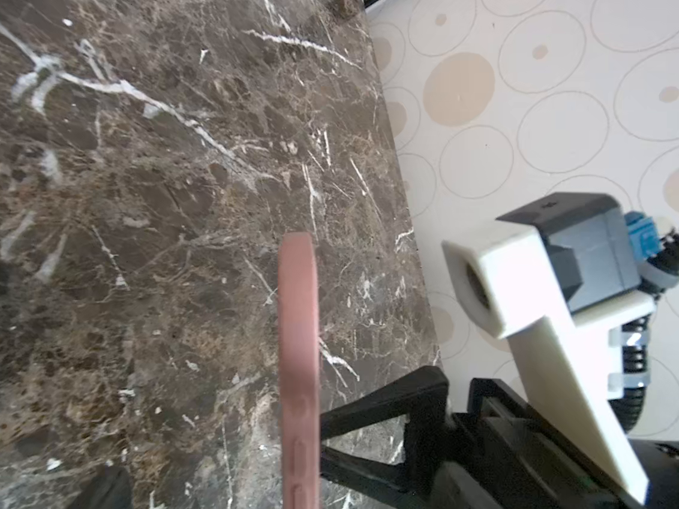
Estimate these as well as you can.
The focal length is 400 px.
Of the case at <299, 367> and the point at <630, 75>, the one nearer the lens is the case at <299, 367>.
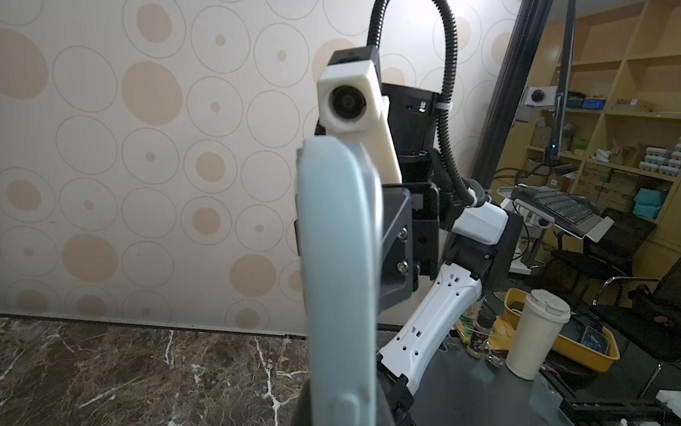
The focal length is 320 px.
Of the case at <338, 273> and the point at <403, 2>, the one nearer the lens is the case at <338, 273>.
